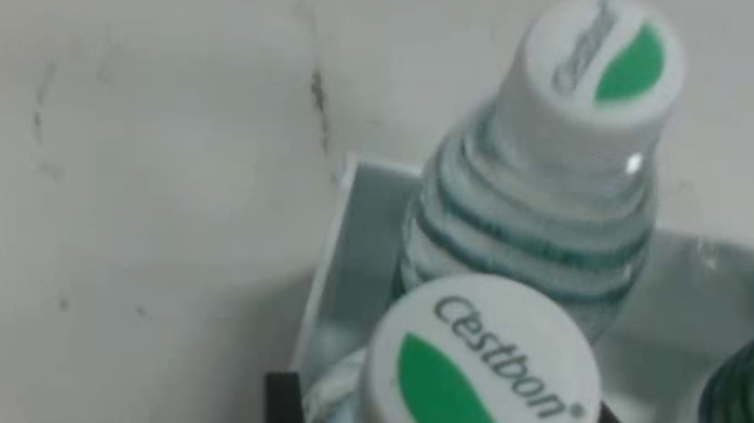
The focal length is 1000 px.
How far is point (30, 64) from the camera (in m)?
0.444
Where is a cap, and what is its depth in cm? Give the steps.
Pixel: (591, 87)
Edges: (553, 162), (634, 0)
Size in pixels = √((634 - 553)² + (162 - 0)²) = 181 px
Actual size ≈ 3.6 cm
Distance = focal length × actual size / size in pixels = 1000 × 3.6 / 181 = 19.9 cm
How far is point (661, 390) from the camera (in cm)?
36.4
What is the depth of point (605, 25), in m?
0.201
